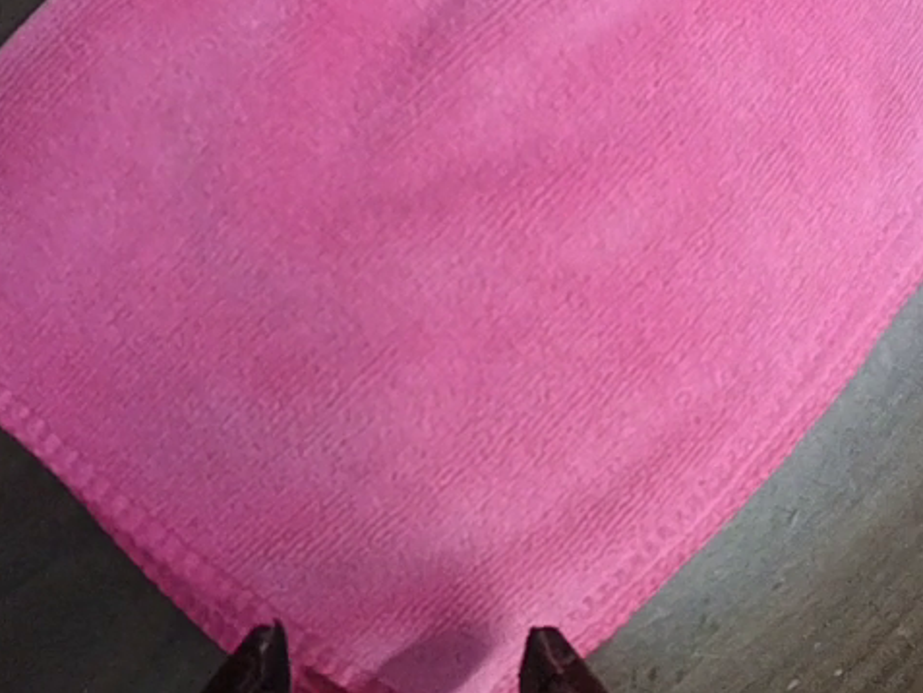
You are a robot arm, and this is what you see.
Aligning the claw with the pink towel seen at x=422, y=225 in the gripper's frame takes 2 mm right and 59 mm up.
Along where the gripper points, the separation between its tips and the pink towel is 34 mm.
